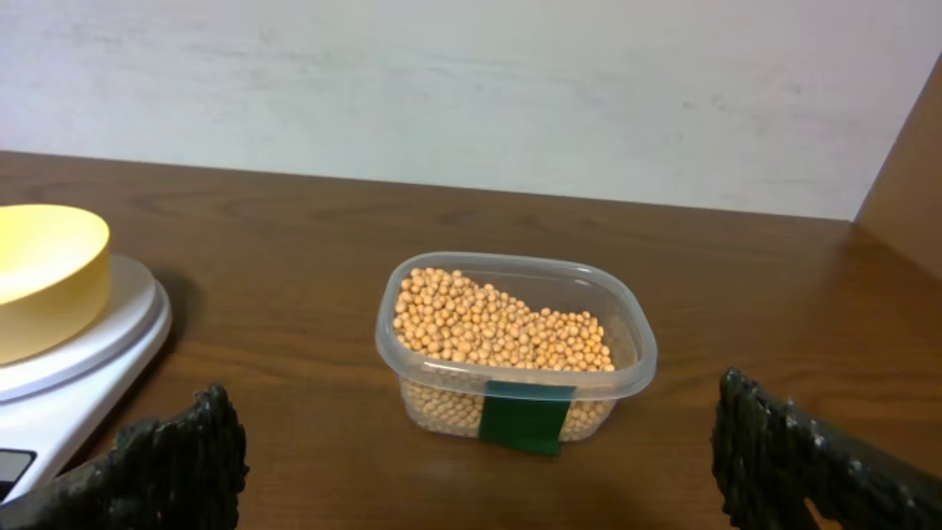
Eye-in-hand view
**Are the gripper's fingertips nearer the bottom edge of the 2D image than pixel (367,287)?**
Yes.

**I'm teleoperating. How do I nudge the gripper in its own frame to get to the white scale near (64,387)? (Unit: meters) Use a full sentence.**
The fingertips will meet the white scale near (64,387) after a gripper-frame move of 0.228 m to the left, 0.104 m down and 0.140 m forward.

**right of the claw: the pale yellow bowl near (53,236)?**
No

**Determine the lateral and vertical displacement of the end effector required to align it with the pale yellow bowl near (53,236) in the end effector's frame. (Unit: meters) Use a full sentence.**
Aligning the claw with the pale yellow bowl near (53,236) in the gripper frame takes 0.271 m to the left and 0.041 m down.

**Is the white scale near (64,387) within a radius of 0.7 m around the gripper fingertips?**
Yes

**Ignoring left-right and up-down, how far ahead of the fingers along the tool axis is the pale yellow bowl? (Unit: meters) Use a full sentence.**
Measured along the approach axis, the fingertips are short of the pale yellow bowl by 0.214 m.

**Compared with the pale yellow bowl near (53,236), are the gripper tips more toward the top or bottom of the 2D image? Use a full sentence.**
The gripper tips are nearer the bottom of the 2D image than the pale yellow bowl near (53,236).

